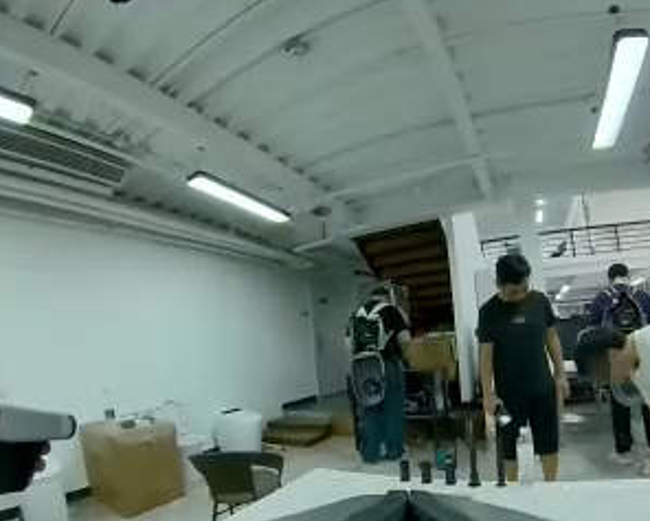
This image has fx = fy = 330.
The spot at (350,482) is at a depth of 4.1 feet.
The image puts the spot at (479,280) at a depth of 15.2 feet.
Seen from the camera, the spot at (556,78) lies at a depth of 6.2 feet.
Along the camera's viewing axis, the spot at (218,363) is 13.1 feet out.
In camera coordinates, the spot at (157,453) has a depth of 7.7 feet.
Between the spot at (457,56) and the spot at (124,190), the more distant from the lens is the spot at (124,190).
